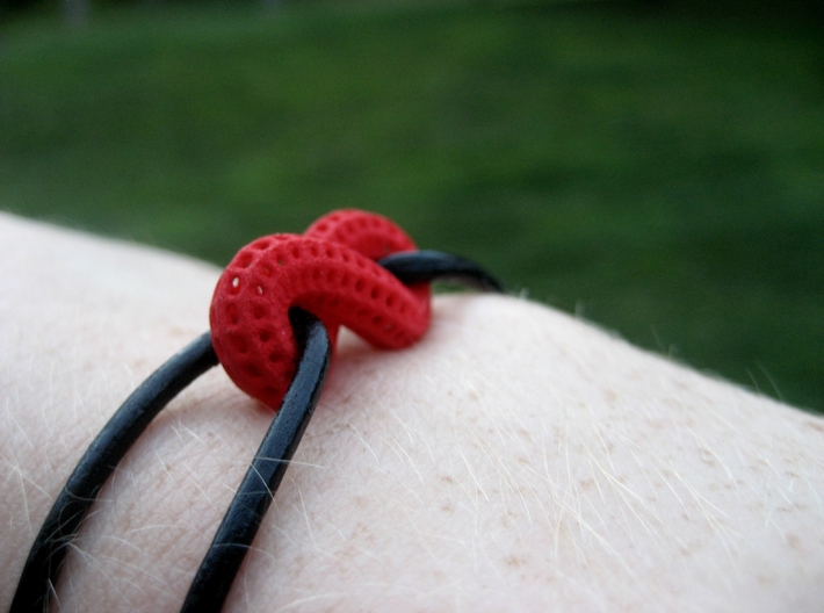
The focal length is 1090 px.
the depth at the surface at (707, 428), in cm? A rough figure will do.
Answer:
About 10 centimetres
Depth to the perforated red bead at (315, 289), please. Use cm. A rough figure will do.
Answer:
About 10 centimetres
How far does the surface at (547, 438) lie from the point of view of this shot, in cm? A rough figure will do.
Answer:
About 10 centimetres
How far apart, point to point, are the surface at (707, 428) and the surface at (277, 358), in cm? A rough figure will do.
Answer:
About 4 centimetres
